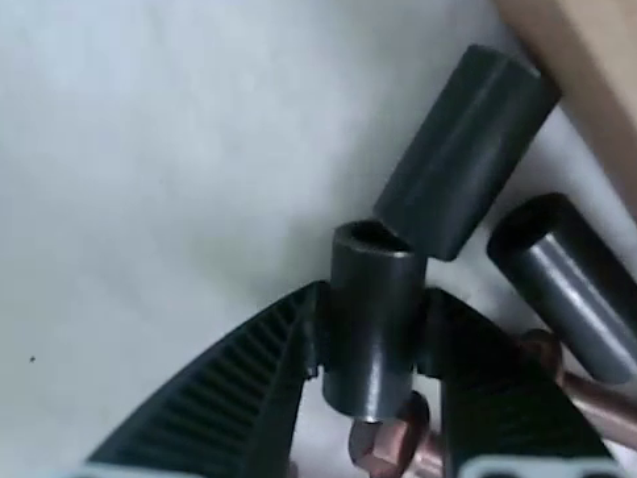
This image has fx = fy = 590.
**Calculate the distance from the spot at (502,453) to the upright black sleeve at (377,327).**
3.6 centimeters

**Calculate the distance from the spot at (575,415) to the spot at (466,387).**
1.6 centimeters

**Calculate the distance from the spot at (125,432) to the spot at (166,422).**
0.6 centimeters

**Calculate the distance from the spot at (63,38) to the spot at (561,300).**
10.3 centimeters

**i need the depth for the upright black sleeve at (377,327)**
11.0 centimeters

**Tell me the distance from the viewpoint to the spot at (561,300).**
10.6 centimeters

**please estimate depth for the spot at (466,387)**
9.1 centimeters

**what depth is the spot at (63,38) at**
11.3 centimeters

